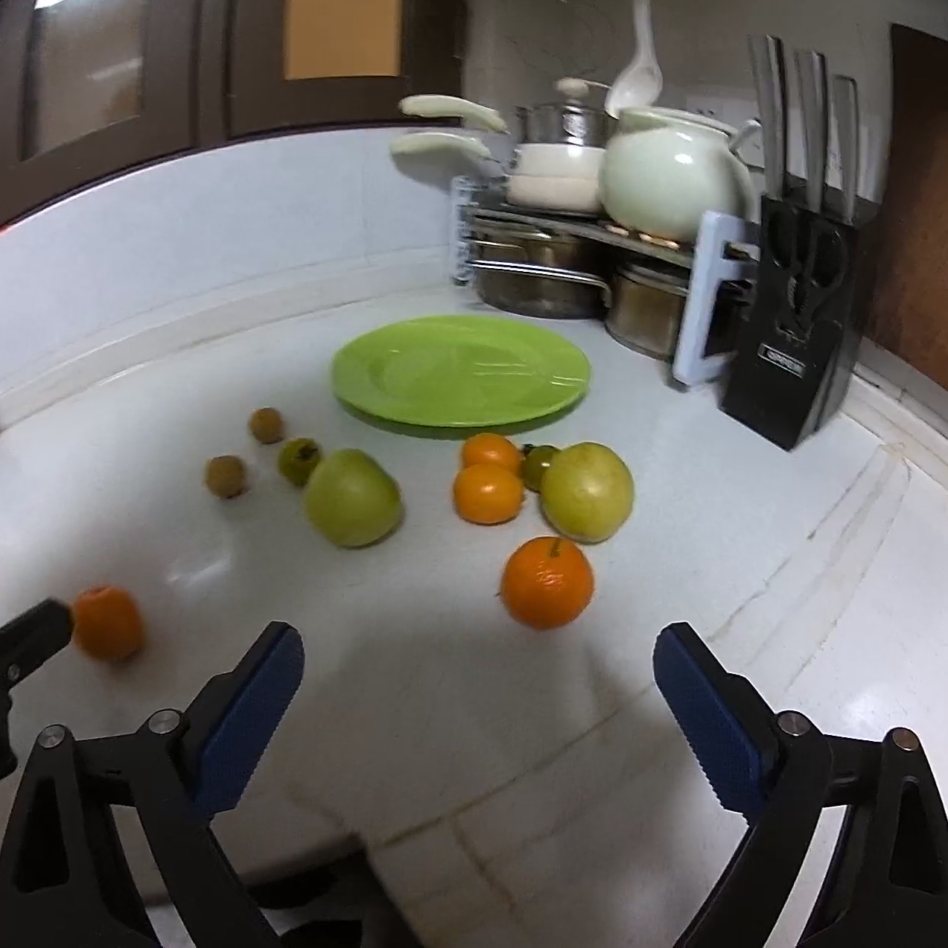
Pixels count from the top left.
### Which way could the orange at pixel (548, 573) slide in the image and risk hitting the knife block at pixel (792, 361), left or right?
Right

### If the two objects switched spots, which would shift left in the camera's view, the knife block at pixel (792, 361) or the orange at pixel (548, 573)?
The knife block

